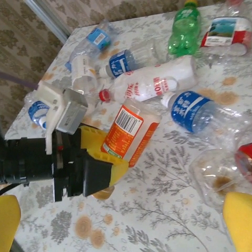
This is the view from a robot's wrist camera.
**Now find how far the red cap seen at (104, 95) is from point (153, 31). Use mm. A rough figure will do.**
238 mm

**Distance from camera: which is greater, the red cap seen at (104, 95) or point (64, 166)?**
The red cap seen at (104, 95)

**What's the z-distance of point (153, 31) from the camera, in mm? A rough figure will do.**
576 mm

**I need to know which of point (95, 53) and point (140, 195) is farther from the camera.**
Point (95, 53)

**Figure out the depth difference between point (156, 8) and the closer point (126, 153)
Use mm. A rough figure will do.**
323 mm

**How far does point (187, 134) lie from the point of view of this shot, in mm? A rough figure will do.**
380 mm

